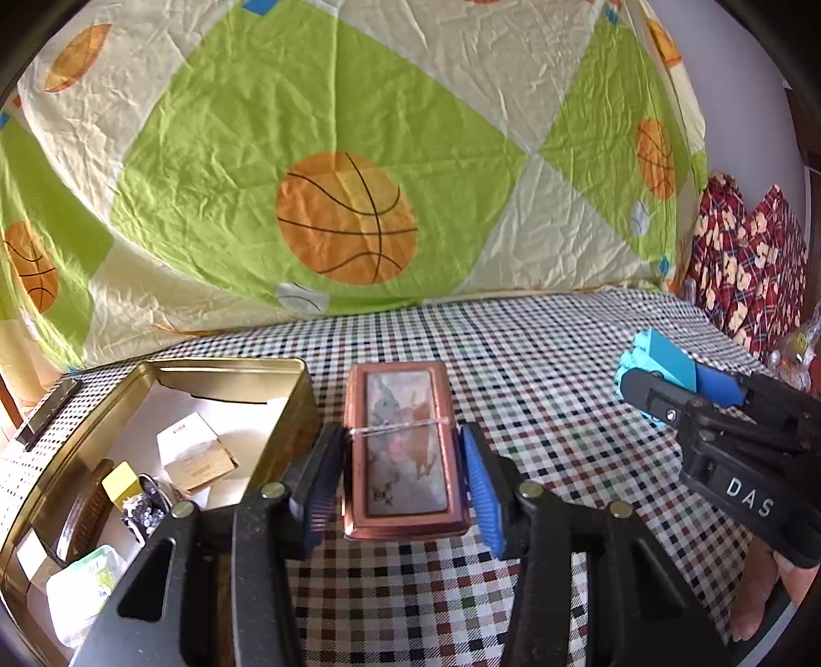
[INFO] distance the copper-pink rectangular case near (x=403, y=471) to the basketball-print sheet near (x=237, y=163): 33.2 cm.
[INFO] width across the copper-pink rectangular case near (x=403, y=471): 3.9 cm.
